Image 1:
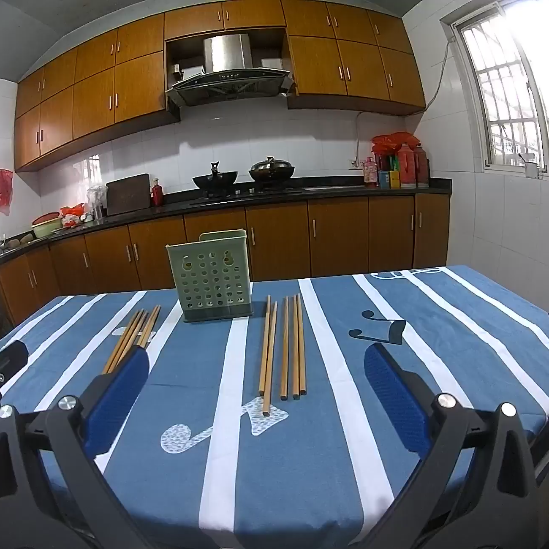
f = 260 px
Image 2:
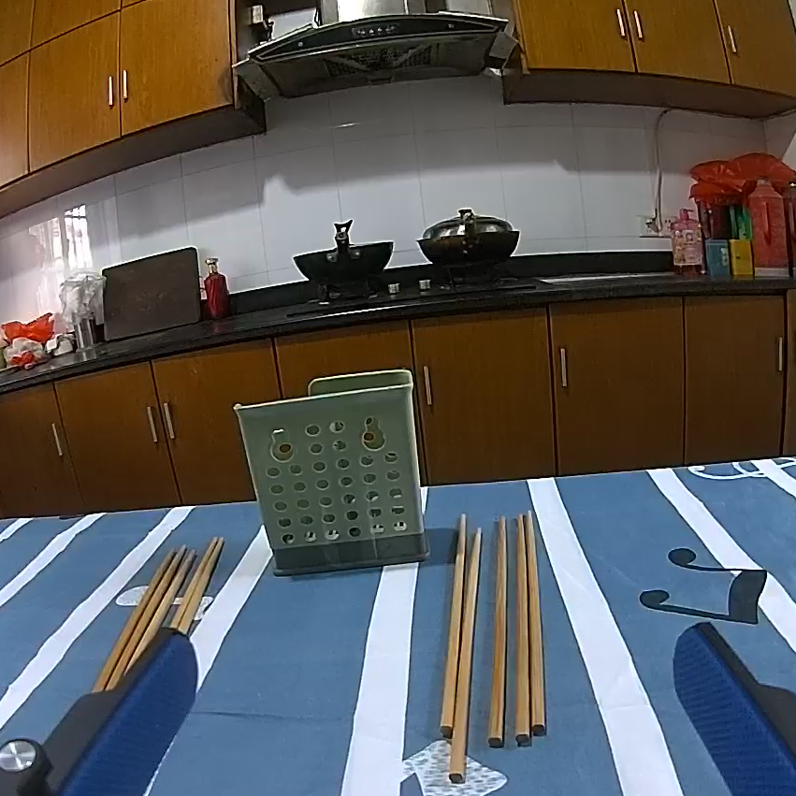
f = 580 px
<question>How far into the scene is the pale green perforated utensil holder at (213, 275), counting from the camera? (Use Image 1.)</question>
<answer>Looks like 0.429 m.</answer>
